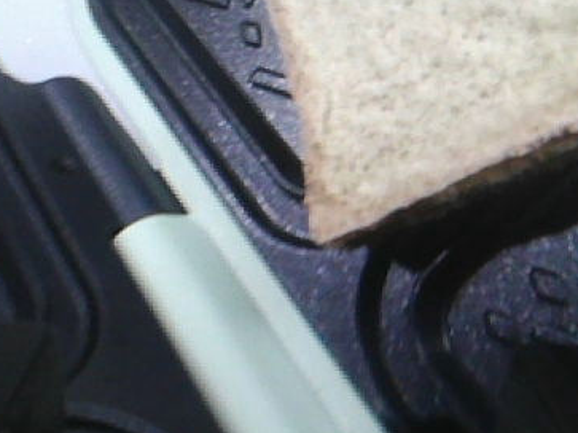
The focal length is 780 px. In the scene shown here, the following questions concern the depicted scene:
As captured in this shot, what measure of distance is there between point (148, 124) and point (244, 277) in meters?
0.049

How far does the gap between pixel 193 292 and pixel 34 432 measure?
61 millimetres

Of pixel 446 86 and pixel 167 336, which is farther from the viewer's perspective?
pixel 167 336

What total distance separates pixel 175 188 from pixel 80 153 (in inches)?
0.88

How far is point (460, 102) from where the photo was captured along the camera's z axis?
11.6 centimetres

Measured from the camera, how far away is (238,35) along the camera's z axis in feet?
0.594

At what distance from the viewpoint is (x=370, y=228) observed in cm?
12.5

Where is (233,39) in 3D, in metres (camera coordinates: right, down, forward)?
(-0.013, -0.041, 0.182)

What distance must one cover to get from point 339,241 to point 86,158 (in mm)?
68

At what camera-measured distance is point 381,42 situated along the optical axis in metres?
0.127

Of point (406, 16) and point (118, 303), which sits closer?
point (406, 16)

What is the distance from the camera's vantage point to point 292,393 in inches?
5.81

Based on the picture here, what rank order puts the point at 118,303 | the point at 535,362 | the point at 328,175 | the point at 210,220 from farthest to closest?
the point at 210,220, the point at 118,303, the point at 328,175, the point at 535,362

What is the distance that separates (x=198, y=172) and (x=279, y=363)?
0.051 meters

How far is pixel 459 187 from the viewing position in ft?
0.388

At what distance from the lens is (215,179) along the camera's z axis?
176 millimetres

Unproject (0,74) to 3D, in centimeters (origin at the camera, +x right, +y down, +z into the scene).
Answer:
(-6.6, -3.3, 18.0)

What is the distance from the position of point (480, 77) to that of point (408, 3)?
0.020 metres

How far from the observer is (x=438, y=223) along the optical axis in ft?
0.480

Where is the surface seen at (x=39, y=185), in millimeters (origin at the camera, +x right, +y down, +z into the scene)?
(-52, -6, 162)

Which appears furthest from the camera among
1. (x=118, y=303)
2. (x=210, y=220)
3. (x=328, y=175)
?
(x=210, y=220)

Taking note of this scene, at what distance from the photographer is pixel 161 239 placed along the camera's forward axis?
0.160 metres

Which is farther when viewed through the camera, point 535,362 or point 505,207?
point 505,207
